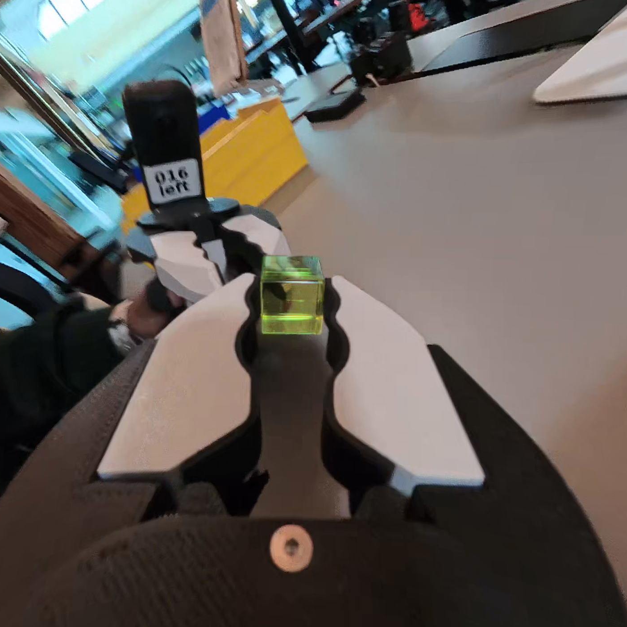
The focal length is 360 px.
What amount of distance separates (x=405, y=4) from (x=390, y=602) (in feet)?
2.467

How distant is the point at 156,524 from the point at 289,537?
0.064 feet

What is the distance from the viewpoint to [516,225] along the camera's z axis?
24.5cm

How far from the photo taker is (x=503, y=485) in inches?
2.61

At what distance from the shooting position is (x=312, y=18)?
366.6cm

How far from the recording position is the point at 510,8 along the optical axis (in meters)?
0.541

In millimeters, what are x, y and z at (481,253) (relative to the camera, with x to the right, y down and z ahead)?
(111, -41, 245)

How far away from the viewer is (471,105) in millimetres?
396

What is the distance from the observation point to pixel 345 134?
0.553 meters

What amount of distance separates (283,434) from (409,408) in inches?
6.42

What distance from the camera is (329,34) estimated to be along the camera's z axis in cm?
265.4

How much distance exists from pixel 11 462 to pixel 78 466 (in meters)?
0.368

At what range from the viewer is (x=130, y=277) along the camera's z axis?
0.627 m

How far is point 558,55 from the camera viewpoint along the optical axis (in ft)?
1.209

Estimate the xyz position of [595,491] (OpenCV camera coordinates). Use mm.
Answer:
(102, 64, 140)

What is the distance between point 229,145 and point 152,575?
0.505 m

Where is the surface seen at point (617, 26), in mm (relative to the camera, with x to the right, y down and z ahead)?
(279, -266, 338)
